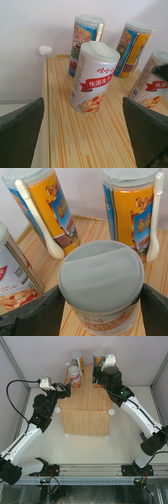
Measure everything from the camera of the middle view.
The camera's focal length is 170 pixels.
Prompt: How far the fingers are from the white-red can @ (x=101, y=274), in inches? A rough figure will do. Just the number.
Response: 1

